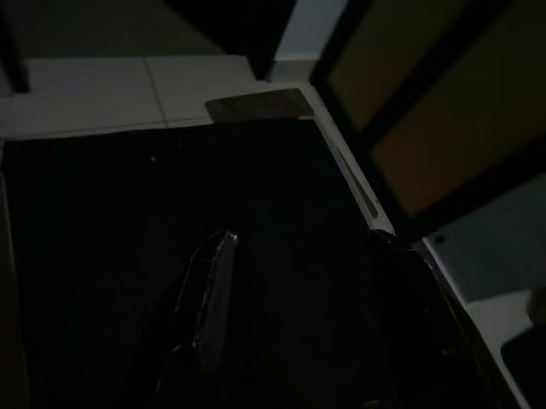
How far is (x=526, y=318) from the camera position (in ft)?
3.52

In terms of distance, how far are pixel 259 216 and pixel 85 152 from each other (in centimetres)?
46.6

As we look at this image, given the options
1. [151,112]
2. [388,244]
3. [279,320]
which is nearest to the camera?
[388,244]

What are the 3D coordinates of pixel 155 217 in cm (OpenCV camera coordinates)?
(-28.9, 4.5, 84.8)

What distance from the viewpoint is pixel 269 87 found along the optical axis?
1223 mm

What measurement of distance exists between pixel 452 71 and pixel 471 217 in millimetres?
381

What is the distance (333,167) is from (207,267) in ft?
3.55

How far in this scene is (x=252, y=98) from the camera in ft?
3.84

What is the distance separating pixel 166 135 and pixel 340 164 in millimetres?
553

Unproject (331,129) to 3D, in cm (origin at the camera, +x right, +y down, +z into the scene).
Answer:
(19.8, -24.3, 122.5)

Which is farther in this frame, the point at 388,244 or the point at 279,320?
the point at 279,320

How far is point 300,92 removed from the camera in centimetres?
126.7

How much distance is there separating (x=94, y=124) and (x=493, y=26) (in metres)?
1.01

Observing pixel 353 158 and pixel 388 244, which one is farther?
pixel 353 158

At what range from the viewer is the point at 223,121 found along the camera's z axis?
1075 millimetres

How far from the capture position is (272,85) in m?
1.23

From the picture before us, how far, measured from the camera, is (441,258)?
102.3cm

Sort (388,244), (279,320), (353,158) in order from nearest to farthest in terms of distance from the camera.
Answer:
(388,244) < (279,320) < (353,158)

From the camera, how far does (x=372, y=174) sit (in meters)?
1.17

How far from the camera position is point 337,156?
117.0 cm

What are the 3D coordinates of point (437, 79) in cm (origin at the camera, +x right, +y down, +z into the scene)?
(42.4, -31.2, 91.2)

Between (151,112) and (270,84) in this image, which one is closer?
(151,112)

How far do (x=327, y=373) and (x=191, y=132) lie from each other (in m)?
0.73
